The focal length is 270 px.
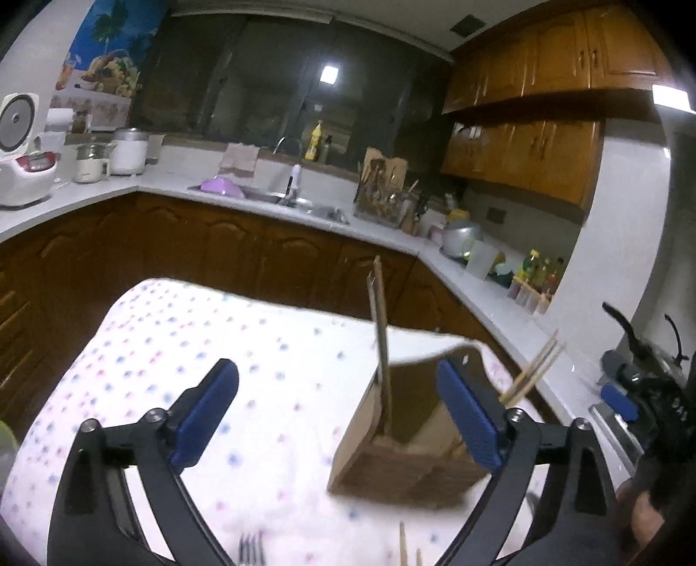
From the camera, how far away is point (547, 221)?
1.020m

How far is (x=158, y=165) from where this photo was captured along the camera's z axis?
1.414 metres

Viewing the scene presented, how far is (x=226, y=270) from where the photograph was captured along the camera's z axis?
121.1 centimetres

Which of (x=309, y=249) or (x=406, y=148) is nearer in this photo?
(x=309, y=249)

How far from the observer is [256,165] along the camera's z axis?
4.941 ft

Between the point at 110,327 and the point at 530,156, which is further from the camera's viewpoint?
the point at 530,156

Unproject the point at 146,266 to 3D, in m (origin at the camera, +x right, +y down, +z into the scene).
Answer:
(-0.990, -0.103, 1.159)

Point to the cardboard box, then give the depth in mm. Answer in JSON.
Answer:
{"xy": [390, 469], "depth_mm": 187}

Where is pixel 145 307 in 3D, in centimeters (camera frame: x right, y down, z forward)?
(-32.5, 3.6, 37.7)

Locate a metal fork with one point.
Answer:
[251,553]

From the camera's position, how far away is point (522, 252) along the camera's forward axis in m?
1.172

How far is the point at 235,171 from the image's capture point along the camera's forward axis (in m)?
1.501

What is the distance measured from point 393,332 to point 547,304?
71.7cm

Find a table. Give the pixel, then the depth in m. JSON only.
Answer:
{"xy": [182, 348], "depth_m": 0.336}

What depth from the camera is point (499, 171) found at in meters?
1.075

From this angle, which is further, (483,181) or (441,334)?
(483,181)

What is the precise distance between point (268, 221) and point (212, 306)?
0.764 metres

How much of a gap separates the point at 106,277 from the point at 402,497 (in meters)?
1.350

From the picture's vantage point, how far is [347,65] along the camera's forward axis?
55.77 inches

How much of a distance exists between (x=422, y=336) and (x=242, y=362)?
379 mm
